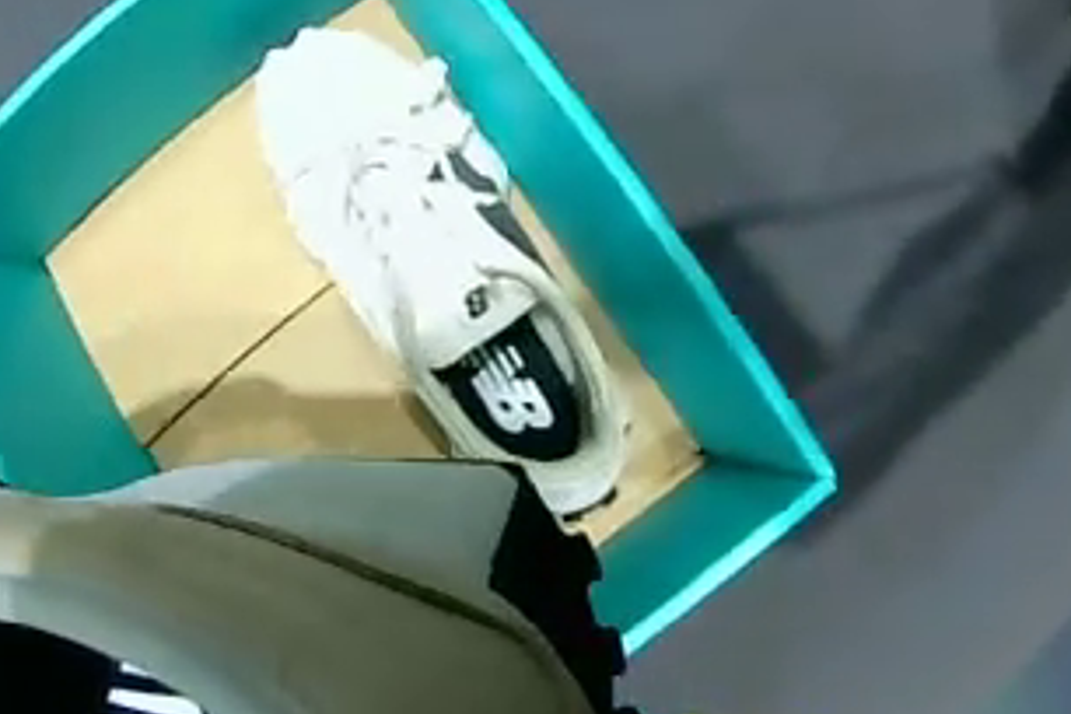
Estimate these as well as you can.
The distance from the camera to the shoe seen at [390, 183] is 30.6 cm.
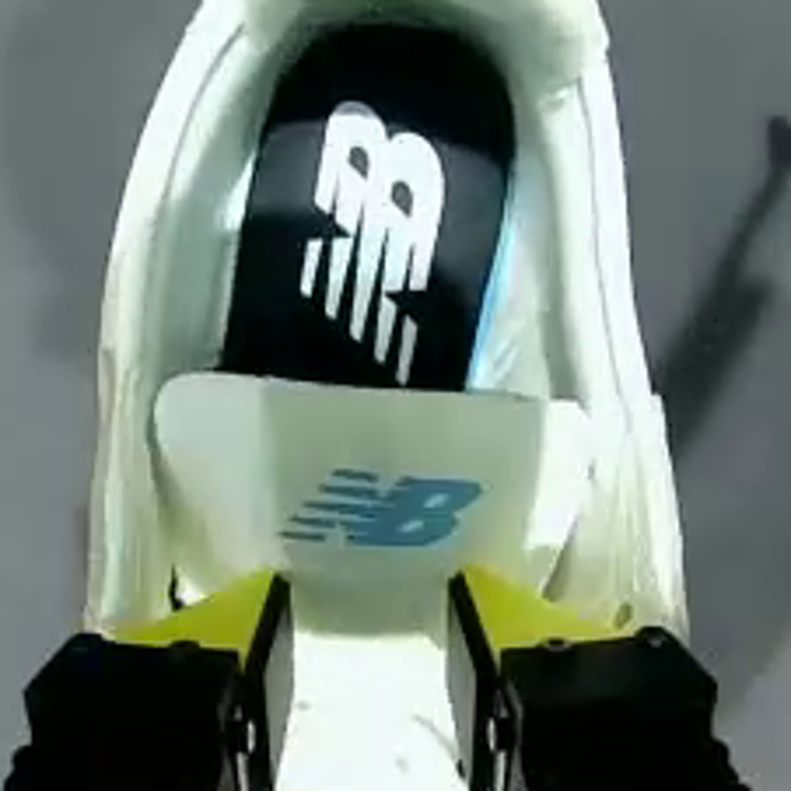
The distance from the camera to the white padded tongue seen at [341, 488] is 11.6 cm.
